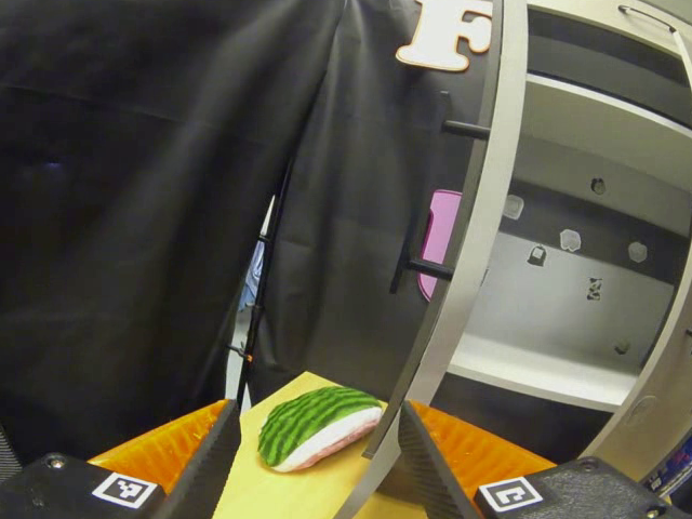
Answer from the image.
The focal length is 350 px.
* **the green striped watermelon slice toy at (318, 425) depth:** 19.3 inches.
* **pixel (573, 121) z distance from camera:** 17.6 inches.
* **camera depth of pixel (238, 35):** 20.0 inches.
